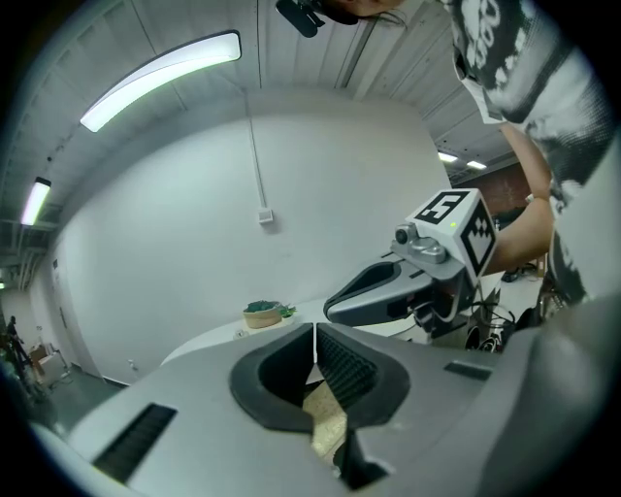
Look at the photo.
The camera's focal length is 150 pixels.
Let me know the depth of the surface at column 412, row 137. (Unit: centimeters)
119.5 cm
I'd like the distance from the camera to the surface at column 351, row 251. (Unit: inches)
39.8 in
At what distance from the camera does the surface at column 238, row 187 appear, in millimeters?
897 mm
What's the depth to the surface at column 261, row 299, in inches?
35.3 in
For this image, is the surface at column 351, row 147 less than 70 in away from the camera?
yes
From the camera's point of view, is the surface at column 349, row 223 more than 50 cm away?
yes
